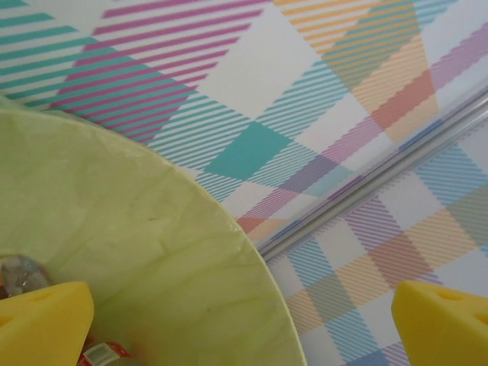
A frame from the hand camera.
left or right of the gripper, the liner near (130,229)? left
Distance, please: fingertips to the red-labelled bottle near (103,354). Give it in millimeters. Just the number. 245
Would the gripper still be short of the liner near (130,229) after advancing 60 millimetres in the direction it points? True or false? true
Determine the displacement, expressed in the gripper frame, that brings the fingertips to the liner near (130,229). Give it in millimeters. 96 to the left, 79 down, 150 forward
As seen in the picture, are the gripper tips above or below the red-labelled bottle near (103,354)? above
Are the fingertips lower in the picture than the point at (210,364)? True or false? false
